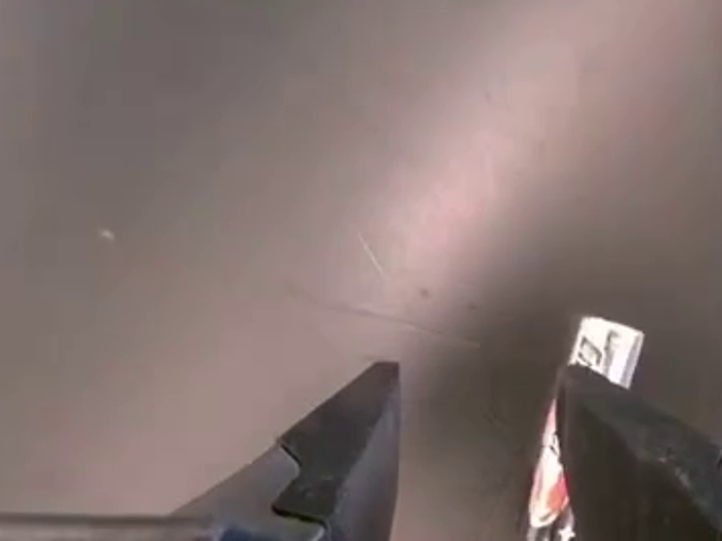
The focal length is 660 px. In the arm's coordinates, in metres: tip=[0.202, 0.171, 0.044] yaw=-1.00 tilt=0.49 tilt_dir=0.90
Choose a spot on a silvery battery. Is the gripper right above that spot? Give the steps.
Silvery battery: pixel (607, 344)
Going straight down, the gripper lands at: (493, 389)
Error right in the picture ≈ 0.023 m
Error up in the picture ≈ 0.009 m
Picture right, in the arm's axes = (cos(yaw), sin(yaw)) = (cos(-1.00), sin(-1.00)) = (0.540, -0.841)
Picture up, in the arm's axes = (-sin(yaw), cos(yaw)) = (0.841, 0.540)
Move = error right × picture right + error up × picture up = 0.023 × (0.540, -0.841) + 0.009 × (0.841, 0.540) = (0.020, -0.014) m
Target = tip + move = (0.202, 0.171) + (0.020, -0.014) = (0.222, 0.157) m
Distance to move = √(0.020² + (-0.014)²) = 0.024 m
Lined up (within 0.02 m)? 0.024 ≥ 0.02, so no
